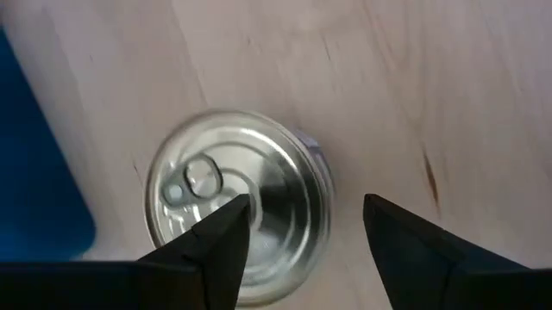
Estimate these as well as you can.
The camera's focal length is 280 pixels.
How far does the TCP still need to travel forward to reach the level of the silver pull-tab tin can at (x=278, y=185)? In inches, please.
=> about 0.4 inches
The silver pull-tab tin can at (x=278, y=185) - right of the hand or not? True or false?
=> false
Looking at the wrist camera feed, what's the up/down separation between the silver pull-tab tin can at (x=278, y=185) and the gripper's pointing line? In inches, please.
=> 0.2 inches up
